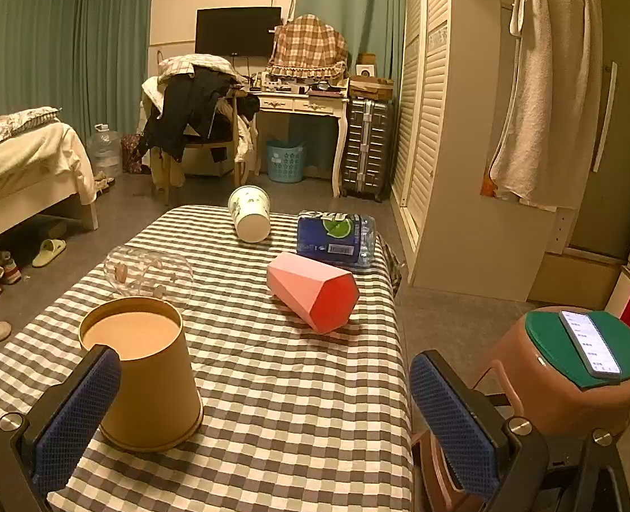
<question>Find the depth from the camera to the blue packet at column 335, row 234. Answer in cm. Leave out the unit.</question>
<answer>47.4</answer>
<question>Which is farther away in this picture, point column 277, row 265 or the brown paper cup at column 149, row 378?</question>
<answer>point column 277, row 265</answer>
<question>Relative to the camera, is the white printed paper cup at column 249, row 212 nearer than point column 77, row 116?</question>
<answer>Yes.</answer>
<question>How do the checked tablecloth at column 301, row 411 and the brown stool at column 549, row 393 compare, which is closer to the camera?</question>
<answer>checked tablecloth</answer>
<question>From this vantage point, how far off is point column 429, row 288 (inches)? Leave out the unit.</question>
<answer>57.9</answer>
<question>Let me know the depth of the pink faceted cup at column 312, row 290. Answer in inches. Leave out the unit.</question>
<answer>13.2</answer>
